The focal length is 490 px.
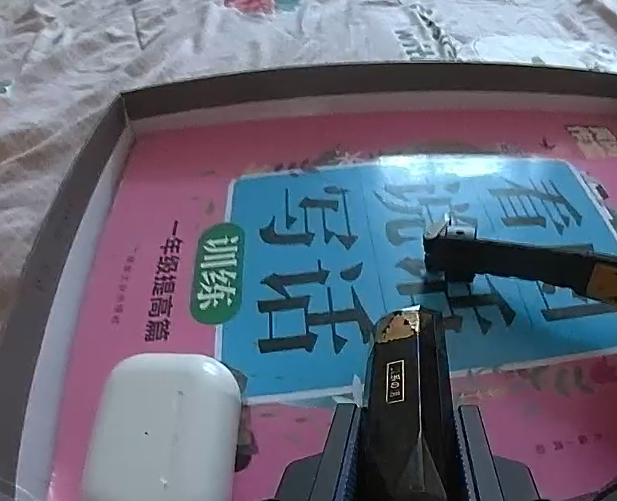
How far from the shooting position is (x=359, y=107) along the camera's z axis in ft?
0.84

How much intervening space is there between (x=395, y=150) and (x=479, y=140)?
0.04 metres

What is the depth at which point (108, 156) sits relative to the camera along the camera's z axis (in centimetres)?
22.9

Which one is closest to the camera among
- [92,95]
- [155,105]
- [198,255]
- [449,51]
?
[198,255]

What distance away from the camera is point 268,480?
0.426 ft

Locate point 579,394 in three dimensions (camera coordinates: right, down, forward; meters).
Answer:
(0.086, 0.047, 0.137)

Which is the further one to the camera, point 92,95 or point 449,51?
point 449,51

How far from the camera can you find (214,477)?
0.12 meters

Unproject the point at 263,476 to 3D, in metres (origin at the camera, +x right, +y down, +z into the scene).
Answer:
(-0.015, 0.064, 0.131)

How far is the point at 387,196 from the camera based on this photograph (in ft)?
0.69

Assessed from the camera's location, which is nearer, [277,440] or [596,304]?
[277,440]

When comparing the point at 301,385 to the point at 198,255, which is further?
the point at 198,255

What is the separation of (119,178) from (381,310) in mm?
149

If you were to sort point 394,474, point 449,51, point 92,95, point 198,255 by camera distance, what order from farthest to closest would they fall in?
point 449,51 > point 92,95 > point 198,255 > point 394,474

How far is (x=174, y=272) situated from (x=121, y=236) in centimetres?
3.7

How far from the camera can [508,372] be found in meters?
0.14

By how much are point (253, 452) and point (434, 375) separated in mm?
60

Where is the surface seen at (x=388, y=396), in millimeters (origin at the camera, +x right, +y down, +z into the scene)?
(18, 34, 111)

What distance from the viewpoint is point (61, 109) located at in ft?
0.96

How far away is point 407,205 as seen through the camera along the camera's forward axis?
0.20 m

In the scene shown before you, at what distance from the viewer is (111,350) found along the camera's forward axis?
0.17 metres

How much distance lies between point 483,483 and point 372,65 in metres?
0.22

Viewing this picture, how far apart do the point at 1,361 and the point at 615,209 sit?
0.26 metres
